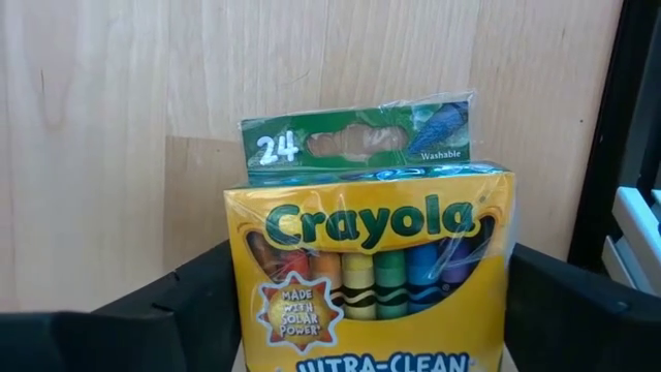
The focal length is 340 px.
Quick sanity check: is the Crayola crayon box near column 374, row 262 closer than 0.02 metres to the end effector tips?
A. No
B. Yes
A
